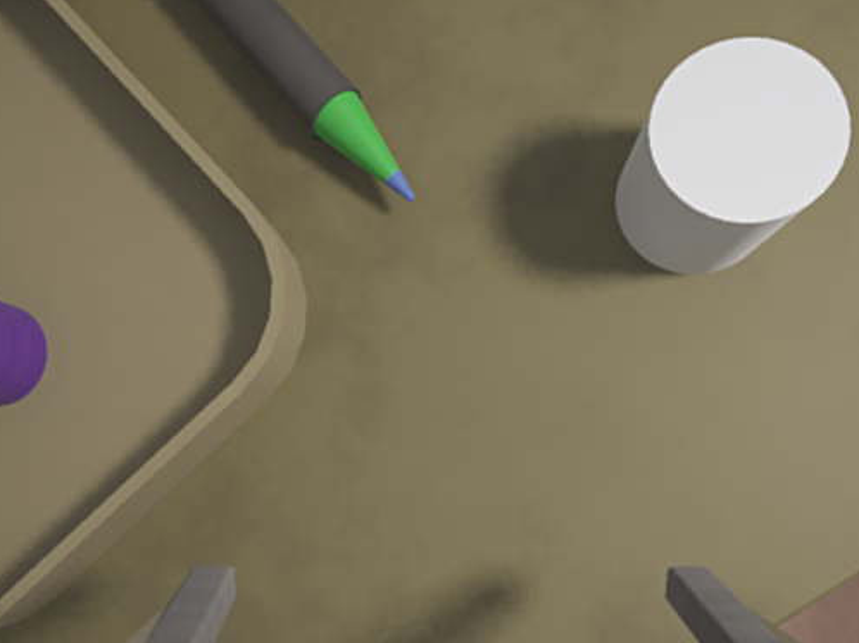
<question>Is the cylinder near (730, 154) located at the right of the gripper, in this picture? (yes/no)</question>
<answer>Yes</answer>
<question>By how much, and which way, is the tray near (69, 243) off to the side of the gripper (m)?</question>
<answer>left by 0.114</answer>
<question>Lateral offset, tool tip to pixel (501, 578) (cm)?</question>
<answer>right by 1.8</answer>
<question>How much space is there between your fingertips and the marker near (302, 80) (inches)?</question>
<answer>5.7</answer>
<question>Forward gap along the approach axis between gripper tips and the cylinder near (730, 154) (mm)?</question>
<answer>28</answer>
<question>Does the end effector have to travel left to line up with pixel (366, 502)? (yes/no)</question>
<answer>Yes</answer>
